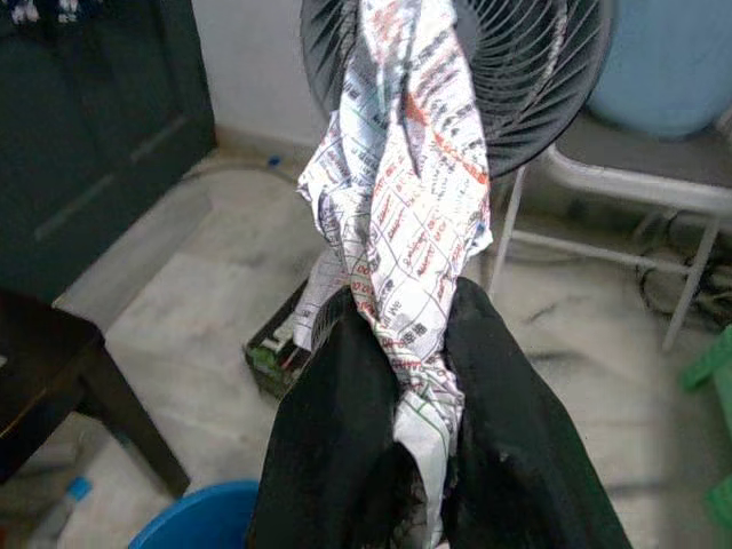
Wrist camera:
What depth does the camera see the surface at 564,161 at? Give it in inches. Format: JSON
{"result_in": 32.1}
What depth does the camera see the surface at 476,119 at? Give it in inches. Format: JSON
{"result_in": 3.3}
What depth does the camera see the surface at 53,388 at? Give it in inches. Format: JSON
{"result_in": 16.8}
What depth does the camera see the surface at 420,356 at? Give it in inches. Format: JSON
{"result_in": 2.5}
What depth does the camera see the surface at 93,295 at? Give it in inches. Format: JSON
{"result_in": 40.3}
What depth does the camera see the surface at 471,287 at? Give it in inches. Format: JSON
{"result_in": 3.0}
